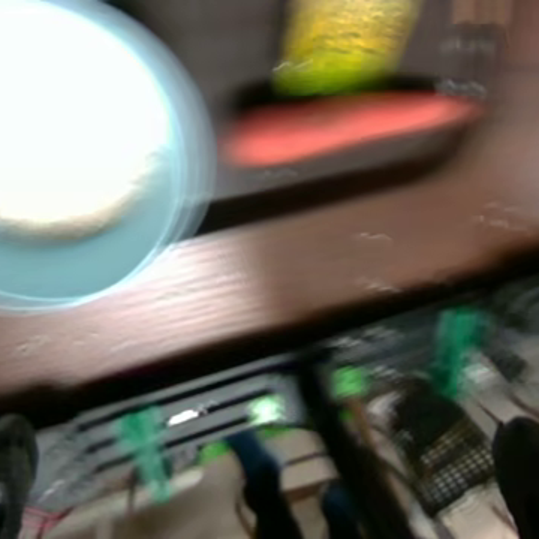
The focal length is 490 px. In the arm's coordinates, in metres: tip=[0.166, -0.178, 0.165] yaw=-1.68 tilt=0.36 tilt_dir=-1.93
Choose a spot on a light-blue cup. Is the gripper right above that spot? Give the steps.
Light-blue cup: at (6, 274)
Spot straight below the gripper: (143, 165)
Error right in the picture ~ -0.067 m
Error up in the picture ~ -0.035 m
Picture right, in the arm's axes = (cos(yaw), sin(yaw)) = (cos(-1.68), sin(-1.68)) = (-0.109, -0.994)
Picture up, in the arm's axes = (-sin(yaw), cos(yaw)) = (0.994, -0.109)
Move = error right * picture right + error up * picture up = -0.067 * (-0.109, -0.994) + (-0.035) * (0.994, -0.109) = (-0.027, 0.070) m
Target = tip + move = (0.166, -0.178) + (-0.027, 0.070) = (0.139, -0.108) m
Distance to move = sqrt((-0.027)**2 + 0.070**2) = 0.075 m
Lined up (within 0.02 m)? 0.075 >= 0.02, so no
